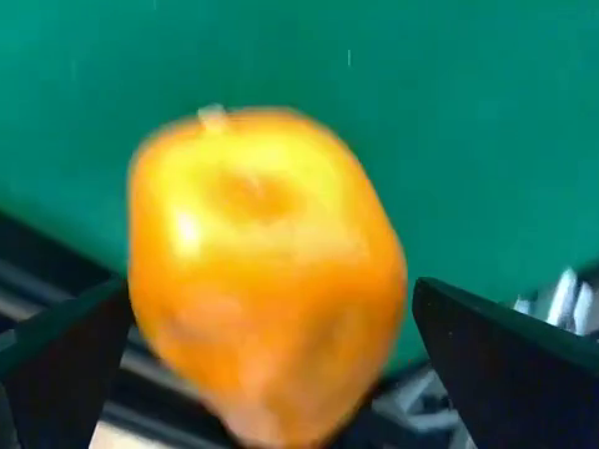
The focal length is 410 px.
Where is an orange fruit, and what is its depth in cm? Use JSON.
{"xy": [267, 275], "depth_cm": 8.4}
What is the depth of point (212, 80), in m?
0.11
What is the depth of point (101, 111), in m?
0.11
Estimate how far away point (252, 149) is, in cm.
9.1
